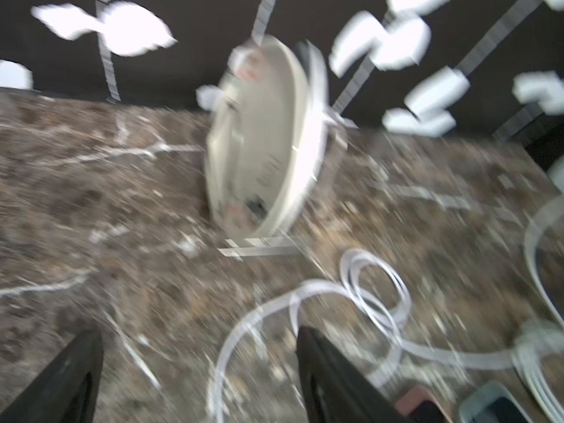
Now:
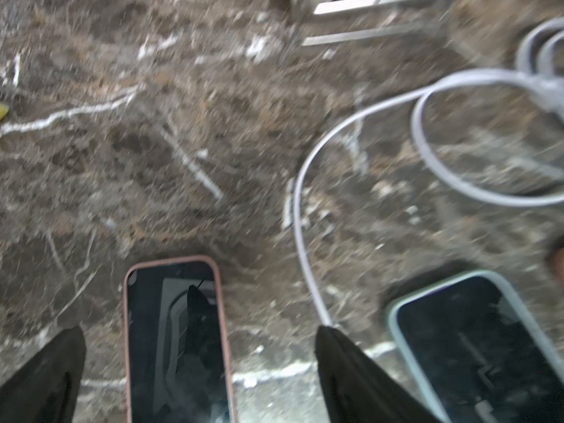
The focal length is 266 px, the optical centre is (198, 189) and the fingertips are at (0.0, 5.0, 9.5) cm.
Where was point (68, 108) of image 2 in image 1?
[14, 286]
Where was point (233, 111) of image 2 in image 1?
[170, 299]
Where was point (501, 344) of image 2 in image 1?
out of view
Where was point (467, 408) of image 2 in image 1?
out of view
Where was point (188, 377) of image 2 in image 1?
out of view
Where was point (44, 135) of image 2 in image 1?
out of view
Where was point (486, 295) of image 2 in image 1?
out of view
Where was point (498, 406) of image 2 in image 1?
out of view
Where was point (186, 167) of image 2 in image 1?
[129, 354]
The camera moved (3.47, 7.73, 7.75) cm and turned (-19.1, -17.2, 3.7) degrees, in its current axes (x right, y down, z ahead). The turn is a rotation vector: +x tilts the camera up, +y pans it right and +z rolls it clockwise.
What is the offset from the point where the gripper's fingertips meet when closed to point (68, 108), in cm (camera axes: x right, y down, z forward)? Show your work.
Match in image 1: (14, 286)
Lens distortion: small, but non-square pixels can throw off triangulation
Depth by eye ≈ 27.1 cm
Right of the camera ≈ -13.2 cm
Down from the camera ≈ -7.7 cm
Offset = (right, down, depth) - fingertips = (-13.2, -7.7, 27.1) - (0.0, 5.0, 9.5) = (-13.2, -12.7, 17.6) cm
Between the fingers? no
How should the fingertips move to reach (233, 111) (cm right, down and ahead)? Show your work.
Match in image 1: (170, 299)
Lens distortion: small, but non-square pixels can throw off triangulation
Depth by eye ≈ 24.0 cm
Right of the camera ≈ 3.2 cm
Down from the camera ≈ -6.6 cm
Offset = (right, down, depth) - fingertips = (3.2, -6.6, 24.0) - (0.0, 5.0, 9.5) = (3.2, -11.6, 14.5) cm
Between the fingers? no
